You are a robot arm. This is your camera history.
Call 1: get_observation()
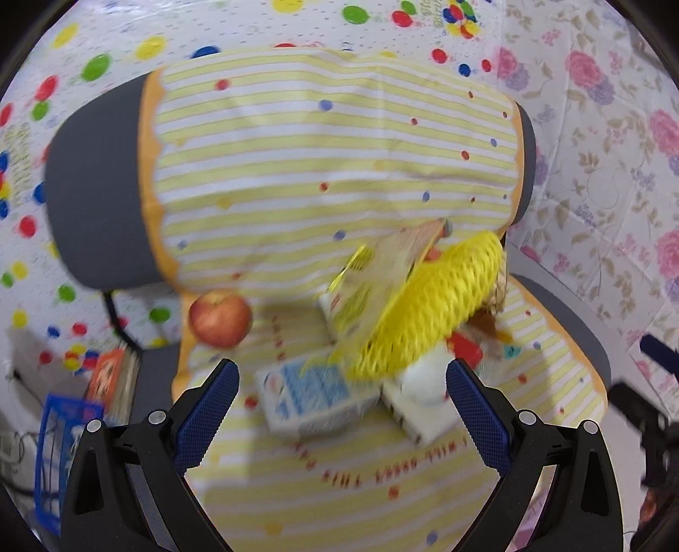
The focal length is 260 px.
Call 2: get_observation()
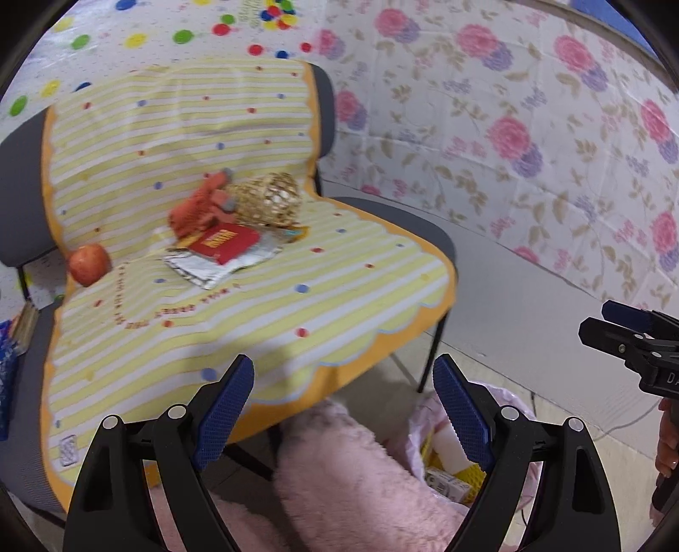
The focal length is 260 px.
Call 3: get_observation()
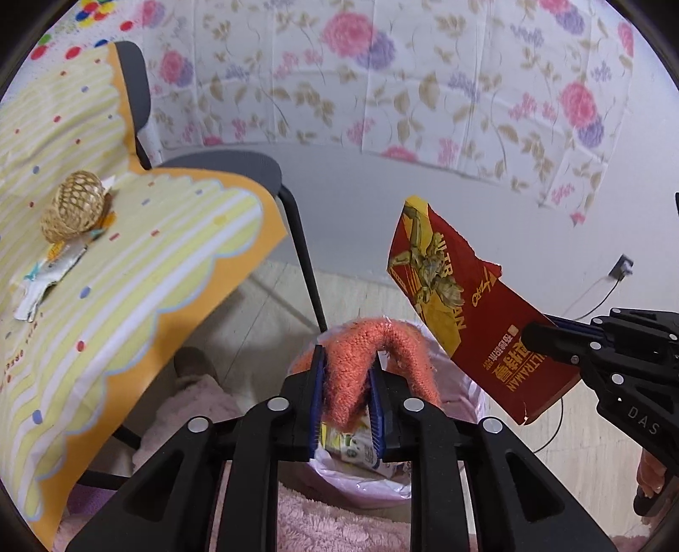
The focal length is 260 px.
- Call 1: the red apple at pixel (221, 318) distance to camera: 28.1 cm
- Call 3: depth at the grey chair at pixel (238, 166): 31.1 cm
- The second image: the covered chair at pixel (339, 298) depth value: 28.7 cm
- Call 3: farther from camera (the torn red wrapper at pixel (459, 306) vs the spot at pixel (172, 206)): The spot at pixel (172, 206)
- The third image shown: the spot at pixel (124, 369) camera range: 15.3 cm
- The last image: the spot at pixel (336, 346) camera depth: 10.0 cm
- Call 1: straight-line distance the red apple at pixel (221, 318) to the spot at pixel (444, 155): 36.2 cm
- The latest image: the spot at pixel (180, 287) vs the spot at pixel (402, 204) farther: The spot at pixel (402, 204)
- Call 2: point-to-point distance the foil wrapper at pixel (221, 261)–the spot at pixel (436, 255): 30.2 cm
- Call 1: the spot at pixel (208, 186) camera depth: 23.7 cm
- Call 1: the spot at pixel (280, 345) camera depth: 31.2 cm
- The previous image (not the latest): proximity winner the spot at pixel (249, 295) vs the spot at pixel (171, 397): The spot at pixel (171, 397)
